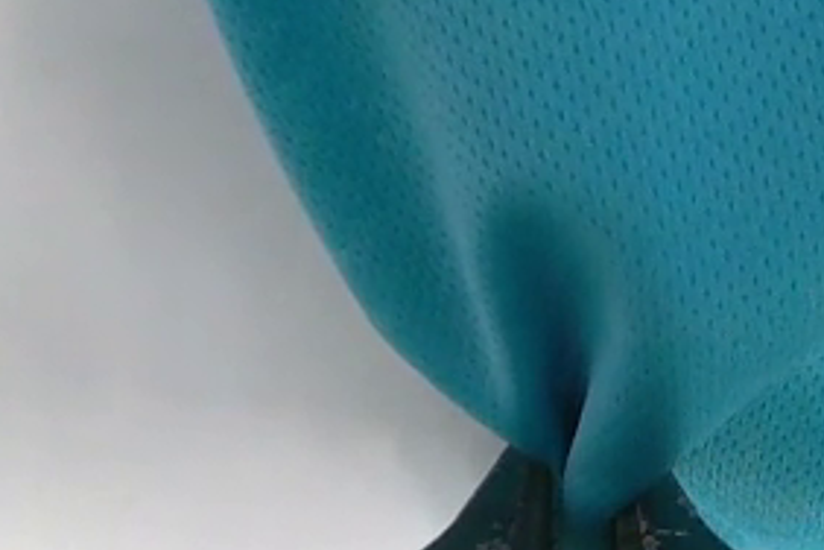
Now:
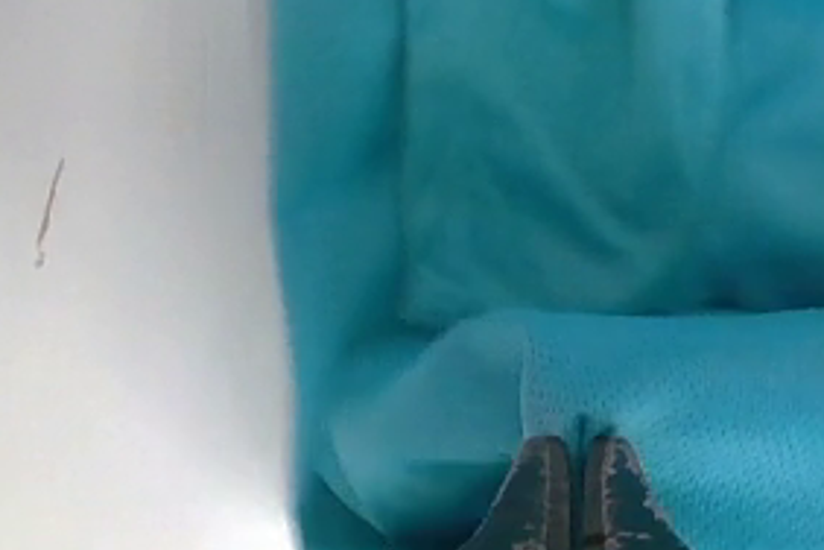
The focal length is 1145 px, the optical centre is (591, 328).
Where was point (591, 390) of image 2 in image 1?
moved
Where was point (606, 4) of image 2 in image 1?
out of view
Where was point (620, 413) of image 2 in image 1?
moved
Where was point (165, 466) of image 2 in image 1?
out of view
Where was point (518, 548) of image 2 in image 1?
on the gripper
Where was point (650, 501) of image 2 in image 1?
on the gripper
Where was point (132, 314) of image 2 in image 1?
out of view
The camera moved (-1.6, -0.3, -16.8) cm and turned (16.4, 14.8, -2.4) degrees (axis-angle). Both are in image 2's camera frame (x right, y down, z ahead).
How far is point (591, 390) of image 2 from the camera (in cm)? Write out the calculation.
Same point in image 1: it moved, so can't triangulate
Estimated depth ≈ 16.4 cm
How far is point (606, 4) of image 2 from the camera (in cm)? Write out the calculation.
Same point in image 1: out of view, so can't triangulate
Estimated depth ≈ 28.9 cm
